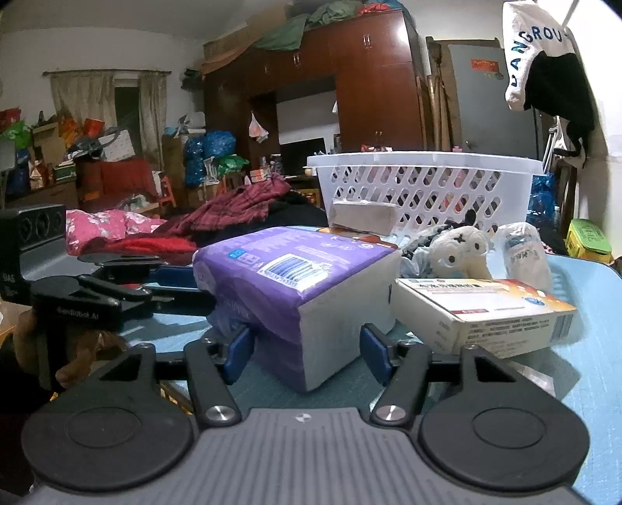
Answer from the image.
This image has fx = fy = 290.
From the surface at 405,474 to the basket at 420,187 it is twenty-seven centimetres.
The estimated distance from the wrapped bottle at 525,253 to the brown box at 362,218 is sixteen centimetres.
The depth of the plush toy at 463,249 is nineteen centimetres.
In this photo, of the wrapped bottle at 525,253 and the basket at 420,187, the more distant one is the basket.
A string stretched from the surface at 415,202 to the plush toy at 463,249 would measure eleven centimetres.
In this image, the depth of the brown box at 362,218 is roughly twenty-eight centimetres.
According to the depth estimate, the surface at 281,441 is five centimetres from the camera.
